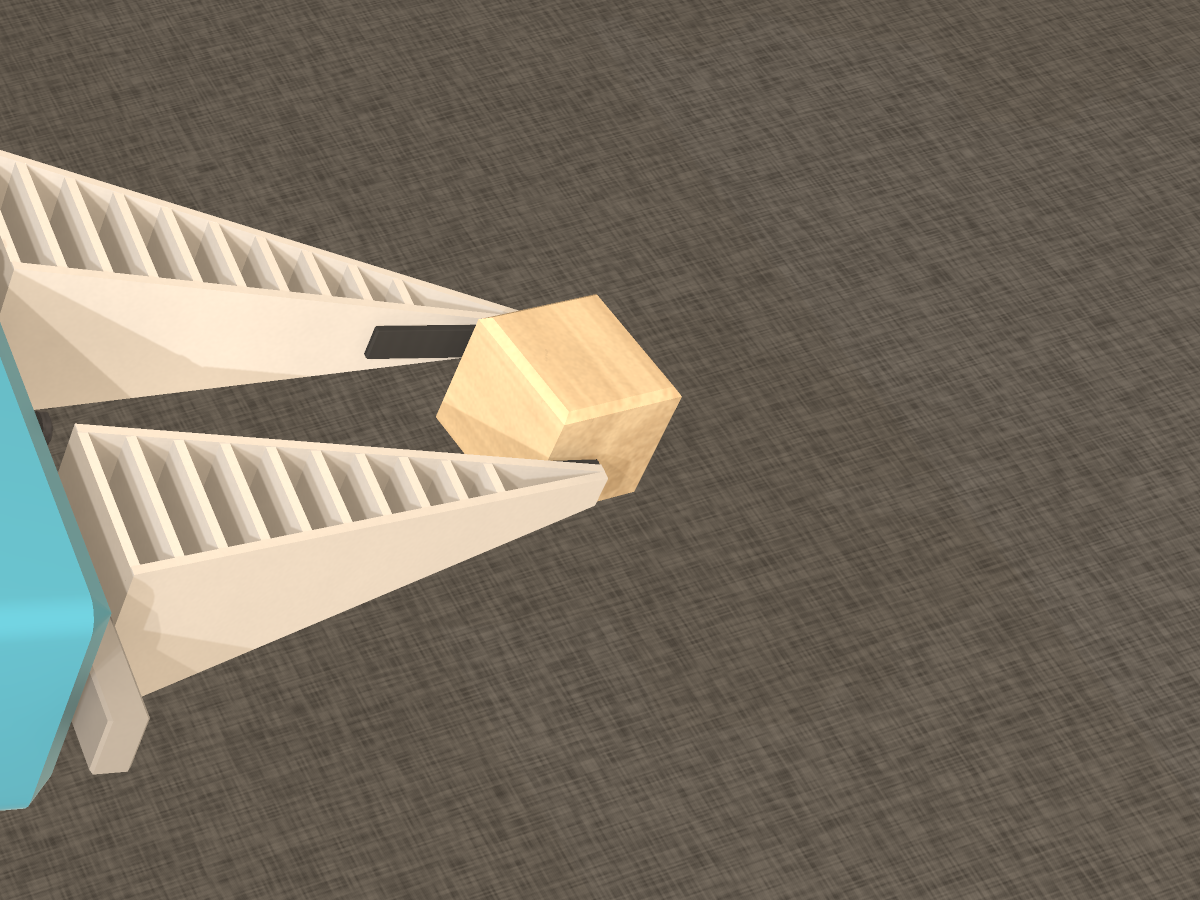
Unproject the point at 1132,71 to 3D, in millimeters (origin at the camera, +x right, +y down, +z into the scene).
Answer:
(298, -212, 1888)

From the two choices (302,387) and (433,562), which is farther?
(302,387)

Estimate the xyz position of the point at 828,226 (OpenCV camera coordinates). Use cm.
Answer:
(12.1, -11.8, 178.3)

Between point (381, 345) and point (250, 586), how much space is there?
0.220 feet

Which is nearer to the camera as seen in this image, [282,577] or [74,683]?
[74,683]

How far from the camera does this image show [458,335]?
536 mm

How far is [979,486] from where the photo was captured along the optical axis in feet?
5.325

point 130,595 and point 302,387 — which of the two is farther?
point 302,387

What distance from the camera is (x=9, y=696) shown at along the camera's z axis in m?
0.443

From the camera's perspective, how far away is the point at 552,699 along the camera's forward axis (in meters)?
1.518

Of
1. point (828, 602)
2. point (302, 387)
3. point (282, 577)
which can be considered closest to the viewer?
point (282, 577)

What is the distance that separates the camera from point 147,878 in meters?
1.439

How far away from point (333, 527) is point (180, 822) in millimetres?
1005

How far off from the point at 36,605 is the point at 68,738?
108.6cm

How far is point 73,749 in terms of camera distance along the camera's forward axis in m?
1.498

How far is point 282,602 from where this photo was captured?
48.5 cm

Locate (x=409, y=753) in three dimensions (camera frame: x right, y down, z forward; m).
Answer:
(-0.084, 0.134, 1.493)

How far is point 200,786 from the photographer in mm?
1480

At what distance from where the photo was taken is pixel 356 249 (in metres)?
1.774

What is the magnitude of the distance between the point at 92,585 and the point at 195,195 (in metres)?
1.386

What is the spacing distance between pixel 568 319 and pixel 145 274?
69 mm

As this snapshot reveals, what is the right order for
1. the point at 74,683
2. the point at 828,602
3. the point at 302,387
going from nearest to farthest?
the point at 74,683, the point at 828,602, the point at 302,387

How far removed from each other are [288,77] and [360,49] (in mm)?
48
